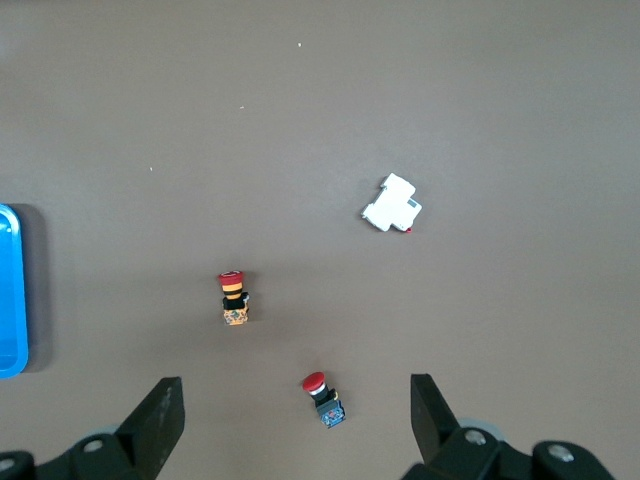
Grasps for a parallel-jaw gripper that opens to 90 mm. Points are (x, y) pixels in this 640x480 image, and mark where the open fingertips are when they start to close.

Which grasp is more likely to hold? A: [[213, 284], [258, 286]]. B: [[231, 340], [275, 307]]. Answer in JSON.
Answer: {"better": "A", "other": "misses"}

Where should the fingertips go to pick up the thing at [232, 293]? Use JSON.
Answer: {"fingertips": [[218, 298], [255, 294]]}

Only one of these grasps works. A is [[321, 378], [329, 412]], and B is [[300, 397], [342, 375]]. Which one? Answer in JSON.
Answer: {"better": "B", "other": "too_narrow"}

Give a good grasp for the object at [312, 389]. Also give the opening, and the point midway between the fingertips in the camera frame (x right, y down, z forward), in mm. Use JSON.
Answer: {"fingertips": [[309, 403], [341, 386]], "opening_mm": 58, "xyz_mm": [5, 242, 608]}

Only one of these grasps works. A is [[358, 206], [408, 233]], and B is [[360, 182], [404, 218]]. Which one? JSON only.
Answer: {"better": "A", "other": "finger_hits_object"}

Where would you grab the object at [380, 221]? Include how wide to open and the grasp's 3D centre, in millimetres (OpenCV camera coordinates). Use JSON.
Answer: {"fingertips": [[373, 191], [414, 223]], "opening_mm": 80, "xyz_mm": [109, -52, 589]}

